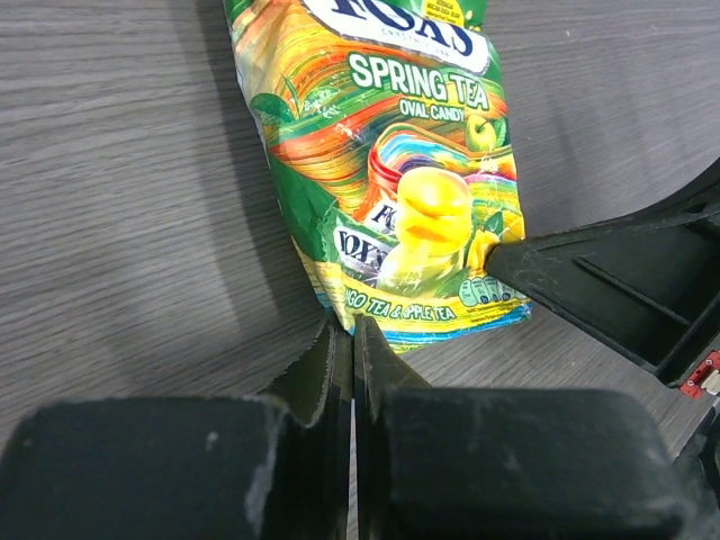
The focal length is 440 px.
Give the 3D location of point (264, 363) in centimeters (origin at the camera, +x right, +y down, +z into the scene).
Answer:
(-3.2, 3.1, 14.8)

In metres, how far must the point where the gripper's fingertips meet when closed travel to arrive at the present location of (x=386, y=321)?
0.013

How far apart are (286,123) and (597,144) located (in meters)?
0.235

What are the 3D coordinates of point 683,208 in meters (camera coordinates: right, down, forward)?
(0.125, -0.025, 0.169)

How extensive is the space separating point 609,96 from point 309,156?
10.29 inches

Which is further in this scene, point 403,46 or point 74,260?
point 403,46

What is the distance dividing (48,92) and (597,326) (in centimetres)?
20.8

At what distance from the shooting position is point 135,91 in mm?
134

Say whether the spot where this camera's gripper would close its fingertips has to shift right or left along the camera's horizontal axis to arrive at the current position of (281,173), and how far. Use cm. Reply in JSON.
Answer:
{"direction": "left", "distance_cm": 2.0}

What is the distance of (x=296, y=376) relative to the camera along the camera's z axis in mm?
92

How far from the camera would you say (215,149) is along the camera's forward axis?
0.146 m

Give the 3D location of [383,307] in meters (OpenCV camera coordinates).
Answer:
(0.007, 0.012, 0.151)

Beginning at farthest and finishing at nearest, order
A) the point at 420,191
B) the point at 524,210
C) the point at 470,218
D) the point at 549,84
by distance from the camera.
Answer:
1. the point at 549,84
2. the point at 524,210
3. the point at 470,218
4. the point at 420,191

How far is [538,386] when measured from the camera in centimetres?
22.4

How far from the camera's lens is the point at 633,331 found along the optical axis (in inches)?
7.03

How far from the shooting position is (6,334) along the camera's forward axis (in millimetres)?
112

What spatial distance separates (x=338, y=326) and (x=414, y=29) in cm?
10.9

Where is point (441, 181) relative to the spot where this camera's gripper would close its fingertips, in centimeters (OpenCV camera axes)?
(3.2, -5.0, 0.7)

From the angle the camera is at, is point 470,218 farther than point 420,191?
Yes

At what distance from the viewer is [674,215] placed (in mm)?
167

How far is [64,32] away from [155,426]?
0.141 meters

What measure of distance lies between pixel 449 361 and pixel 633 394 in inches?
6.30

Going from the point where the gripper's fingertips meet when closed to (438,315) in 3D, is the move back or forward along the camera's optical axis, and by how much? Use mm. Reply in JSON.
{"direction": "forward", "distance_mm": 18}

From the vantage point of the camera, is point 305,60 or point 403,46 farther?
point 403,46

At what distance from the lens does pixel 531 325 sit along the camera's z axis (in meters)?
0.226

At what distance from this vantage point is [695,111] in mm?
374

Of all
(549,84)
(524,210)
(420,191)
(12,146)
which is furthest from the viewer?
(549,84)
